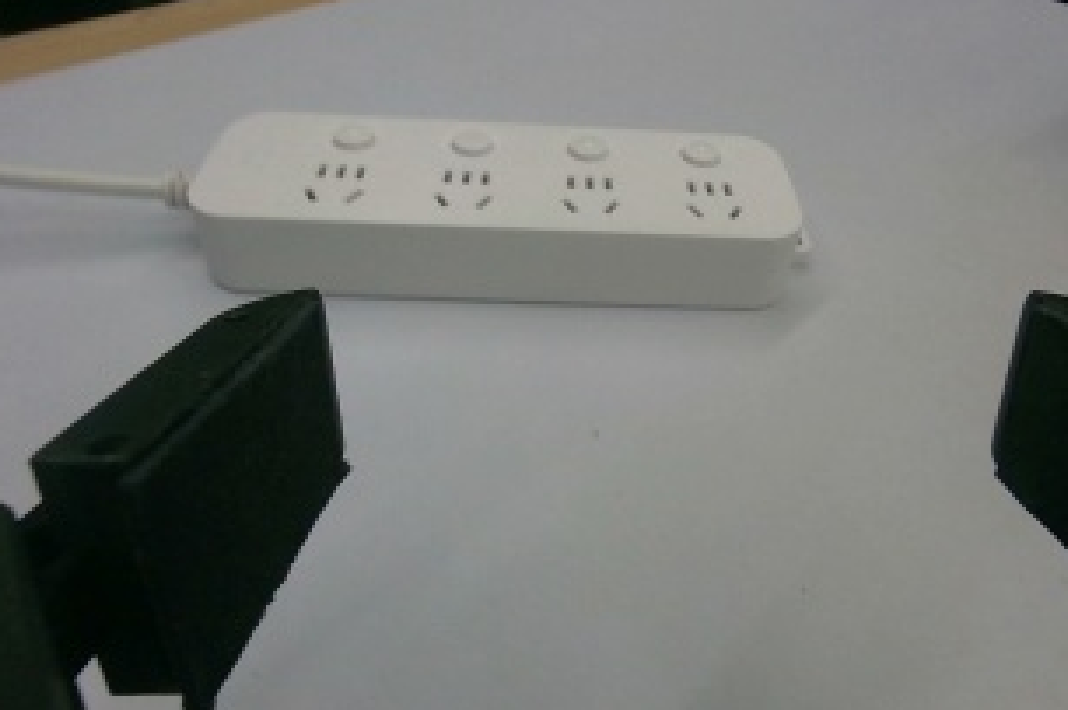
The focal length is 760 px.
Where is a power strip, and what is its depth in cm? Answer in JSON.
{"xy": [379, 208], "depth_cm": 24.7}
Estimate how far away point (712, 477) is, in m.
0.219
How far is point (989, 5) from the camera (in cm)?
53.2
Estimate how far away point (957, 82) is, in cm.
43.1
